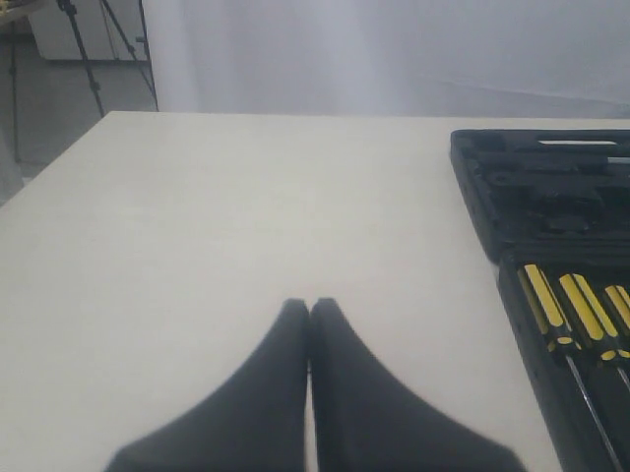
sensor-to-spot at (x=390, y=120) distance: 65.8 centimeters
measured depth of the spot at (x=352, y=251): 42.5 centimeters
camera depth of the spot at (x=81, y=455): 27.8 centimeters
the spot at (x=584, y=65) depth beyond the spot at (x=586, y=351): 56.7 centimeters
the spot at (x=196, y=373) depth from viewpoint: 32.1 centimeters
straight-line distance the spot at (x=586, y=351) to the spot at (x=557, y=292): 5.3 centimeters
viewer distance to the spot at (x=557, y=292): 34.2 centimeters
